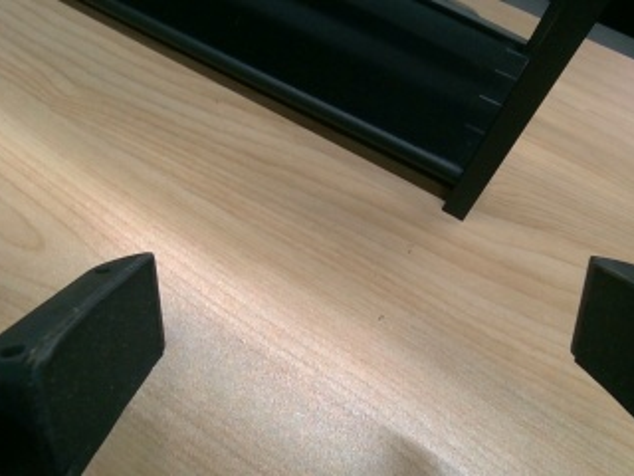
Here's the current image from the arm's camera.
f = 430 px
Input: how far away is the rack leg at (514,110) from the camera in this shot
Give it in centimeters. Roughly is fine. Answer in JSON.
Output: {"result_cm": 16}
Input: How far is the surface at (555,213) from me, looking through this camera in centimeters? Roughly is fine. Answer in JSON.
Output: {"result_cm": 23}
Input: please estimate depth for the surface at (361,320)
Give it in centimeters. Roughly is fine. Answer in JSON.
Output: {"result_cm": 15}
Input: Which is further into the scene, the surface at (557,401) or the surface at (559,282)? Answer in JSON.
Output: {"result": "surface at (559,282)"}
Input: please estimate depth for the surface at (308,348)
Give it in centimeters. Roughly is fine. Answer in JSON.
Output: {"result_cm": 14}
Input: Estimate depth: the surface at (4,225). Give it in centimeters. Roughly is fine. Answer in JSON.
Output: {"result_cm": 15}
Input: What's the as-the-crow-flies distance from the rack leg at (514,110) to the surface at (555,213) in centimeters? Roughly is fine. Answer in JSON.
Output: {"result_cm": 9}
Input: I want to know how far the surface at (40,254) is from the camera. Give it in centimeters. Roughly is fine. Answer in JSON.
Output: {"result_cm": 14}
